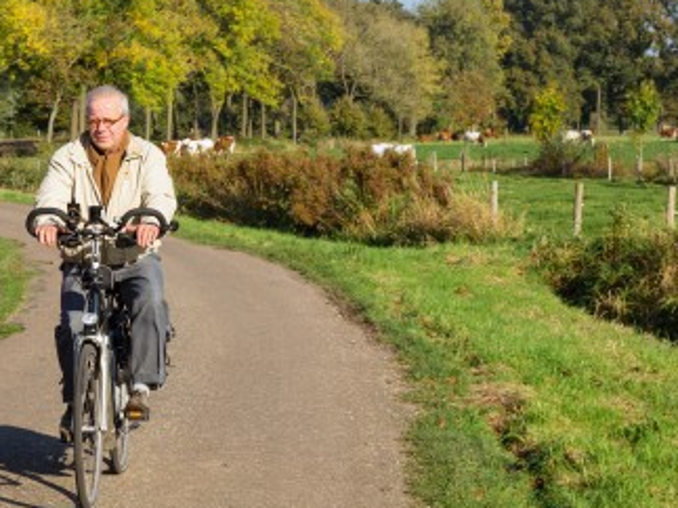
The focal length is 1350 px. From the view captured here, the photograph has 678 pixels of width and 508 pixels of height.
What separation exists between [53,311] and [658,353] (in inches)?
250

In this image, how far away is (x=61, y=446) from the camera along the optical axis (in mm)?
8062

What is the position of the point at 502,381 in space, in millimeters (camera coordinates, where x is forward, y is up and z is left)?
(10630, -986, -1266)

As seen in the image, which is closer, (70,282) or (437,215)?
(70,282)

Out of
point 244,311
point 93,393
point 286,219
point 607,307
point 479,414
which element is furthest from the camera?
point 286,219

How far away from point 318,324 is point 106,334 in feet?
23.7

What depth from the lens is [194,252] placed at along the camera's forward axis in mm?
22506

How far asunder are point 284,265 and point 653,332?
20.2 feet

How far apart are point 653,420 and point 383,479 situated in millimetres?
2935

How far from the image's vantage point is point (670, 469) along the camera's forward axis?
804 cm

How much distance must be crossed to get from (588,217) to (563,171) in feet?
84.9

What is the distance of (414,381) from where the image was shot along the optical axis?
34.9 ft

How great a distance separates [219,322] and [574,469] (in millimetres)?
6630

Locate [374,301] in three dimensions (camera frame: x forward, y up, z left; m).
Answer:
(15.32, -0.53, -0.40)

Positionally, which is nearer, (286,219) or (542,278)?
(542,278)

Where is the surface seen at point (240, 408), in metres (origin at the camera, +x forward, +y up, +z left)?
(9.38, -1.07, 0.68)

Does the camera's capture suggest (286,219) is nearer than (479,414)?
No

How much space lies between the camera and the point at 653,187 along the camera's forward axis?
46.1 m

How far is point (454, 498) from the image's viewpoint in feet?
22.8

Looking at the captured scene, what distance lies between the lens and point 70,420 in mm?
6726

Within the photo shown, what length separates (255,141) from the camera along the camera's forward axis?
2888 inches

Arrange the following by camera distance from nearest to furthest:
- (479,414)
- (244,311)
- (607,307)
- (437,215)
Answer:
(479,414) < (244,311) < (607,307) < (437,215)

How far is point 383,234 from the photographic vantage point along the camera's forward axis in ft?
84.0
